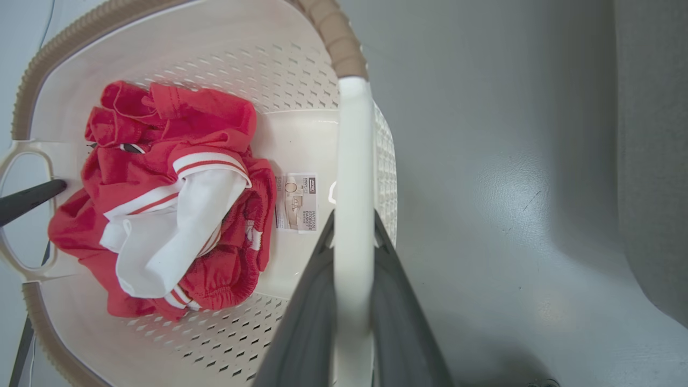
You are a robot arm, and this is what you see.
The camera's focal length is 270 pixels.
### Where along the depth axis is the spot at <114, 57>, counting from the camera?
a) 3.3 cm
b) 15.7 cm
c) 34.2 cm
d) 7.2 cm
b

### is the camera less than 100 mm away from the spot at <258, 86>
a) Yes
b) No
b

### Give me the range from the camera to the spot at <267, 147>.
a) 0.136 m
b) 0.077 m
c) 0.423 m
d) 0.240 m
d

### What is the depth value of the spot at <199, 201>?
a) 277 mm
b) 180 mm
b

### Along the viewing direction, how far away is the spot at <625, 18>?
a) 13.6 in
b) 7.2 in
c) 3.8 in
b

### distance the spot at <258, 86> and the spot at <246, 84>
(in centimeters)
0.8 cm

